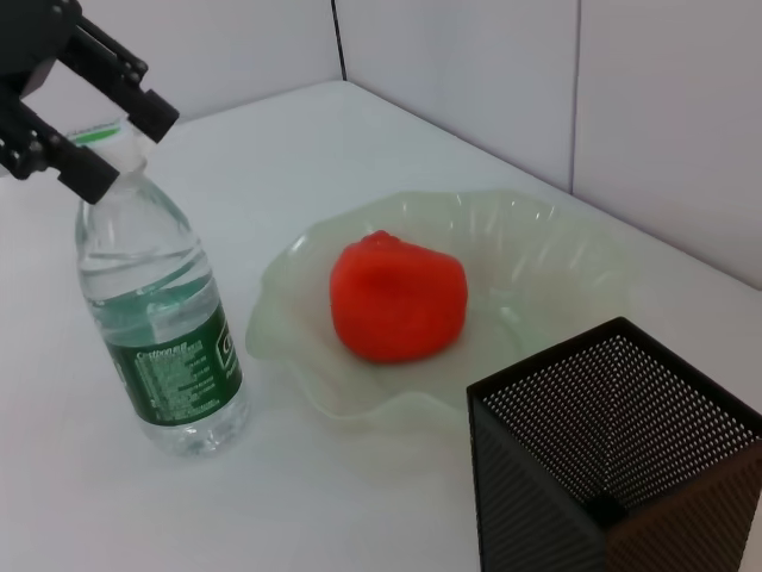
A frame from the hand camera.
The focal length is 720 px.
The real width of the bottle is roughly 5.8 centimeters.
